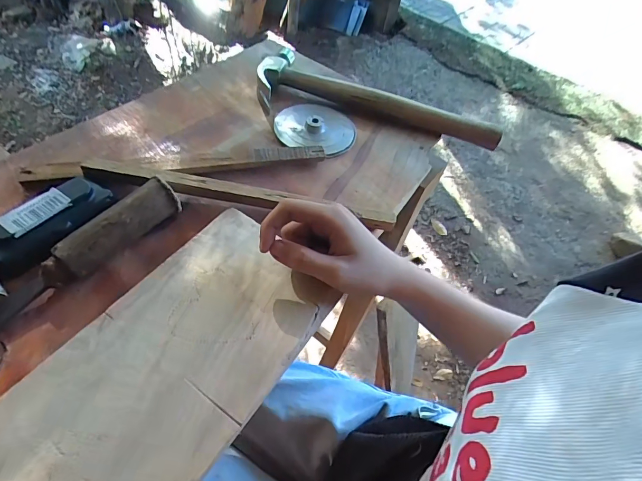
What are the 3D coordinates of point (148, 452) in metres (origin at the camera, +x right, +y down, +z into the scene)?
(-0.105, 0.129, 0.223)

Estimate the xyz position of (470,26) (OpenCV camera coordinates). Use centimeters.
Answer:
(94.5, -136.6, 244.0)

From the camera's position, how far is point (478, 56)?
2.121m

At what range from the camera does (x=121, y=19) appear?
2193 mm

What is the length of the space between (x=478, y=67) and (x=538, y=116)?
442 mm

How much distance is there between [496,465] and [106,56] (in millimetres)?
2567

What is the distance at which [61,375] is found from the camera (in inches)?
9.42

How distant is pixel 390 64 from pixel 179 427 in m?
2.229

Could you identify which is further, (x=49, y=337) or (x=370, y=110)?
(x=370, y=110)

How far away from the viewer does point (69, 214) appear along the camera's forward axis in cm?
30.8

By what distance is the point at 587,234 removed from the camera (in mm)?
1509

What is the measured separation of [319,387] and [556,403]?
1.057 ft

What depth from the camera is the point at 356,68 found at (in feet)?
6.833

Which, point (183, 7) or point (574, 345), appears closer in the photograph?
point (574, 345)

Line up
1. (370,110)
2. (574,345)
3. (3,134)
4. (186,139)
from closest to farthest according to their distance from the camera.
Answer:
(574,345), (186,139), (370,110), (3,134)

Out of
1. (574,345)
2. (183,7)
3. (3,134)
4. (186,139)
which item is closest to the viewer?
(574,345)

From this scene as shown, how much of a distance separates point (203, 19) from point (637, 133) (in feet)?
8.036

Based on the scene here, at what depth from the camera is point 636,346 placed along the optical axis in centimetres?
19.8

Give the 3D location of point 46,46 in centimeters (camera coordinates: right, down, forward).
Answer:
(-163.0, -115.4, 214.8)

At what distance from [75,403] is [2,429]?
0.039 metres

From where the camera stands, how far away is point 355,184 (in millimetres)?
407

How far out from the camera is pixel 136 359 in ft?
0.830

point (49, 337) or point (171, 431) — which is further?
point (49, 337)
